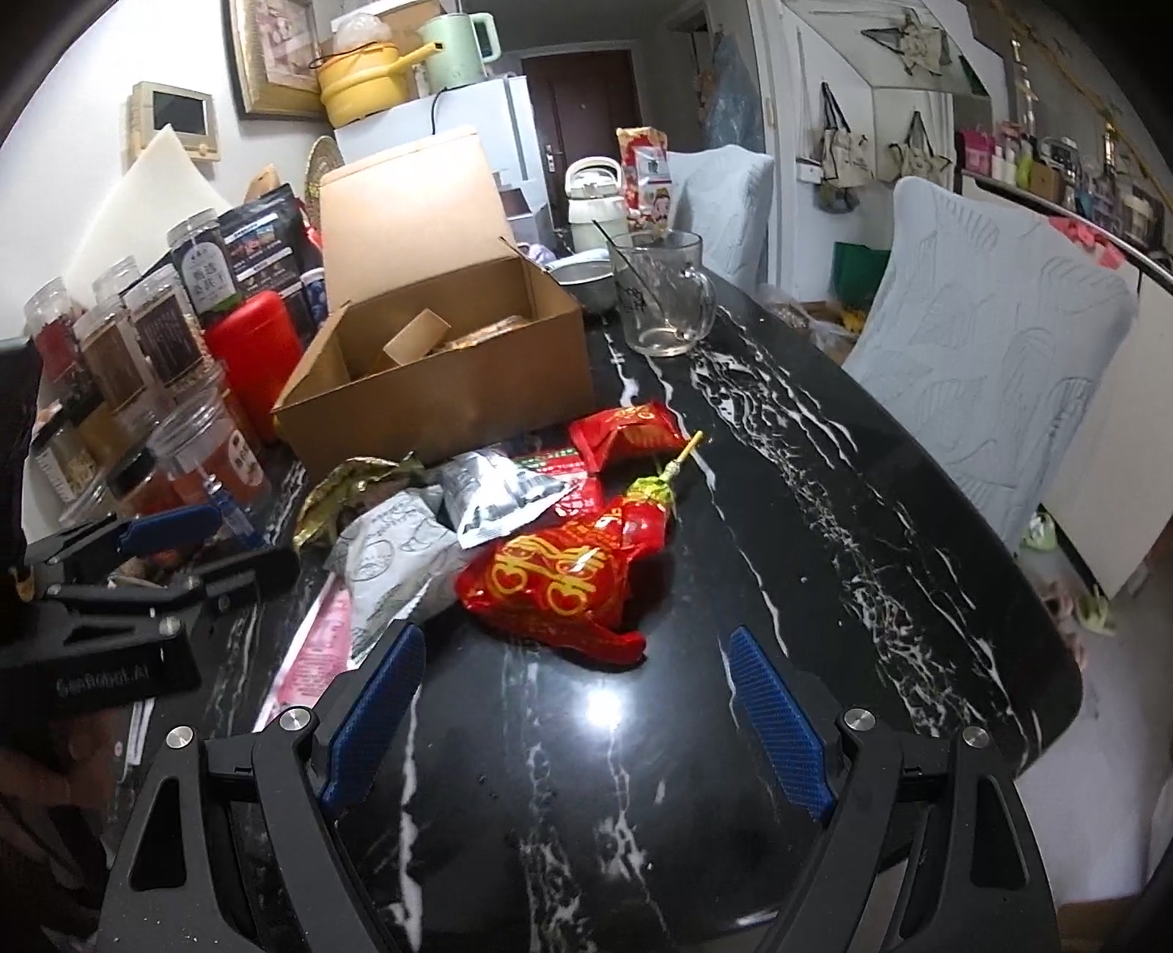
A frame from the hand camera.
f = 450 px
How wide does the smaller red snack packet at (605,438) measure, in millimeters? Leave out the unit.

33

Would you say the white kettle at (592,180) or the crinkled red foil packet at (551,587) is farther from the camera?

white kettle

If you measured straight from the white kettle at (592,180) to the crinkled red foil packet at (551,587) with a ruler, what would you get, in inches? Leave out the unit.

27.5

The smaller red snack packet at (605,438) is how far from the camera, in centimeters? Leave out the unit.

28.5

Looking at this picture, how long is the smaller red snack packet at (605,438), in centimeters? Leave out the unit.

6.9

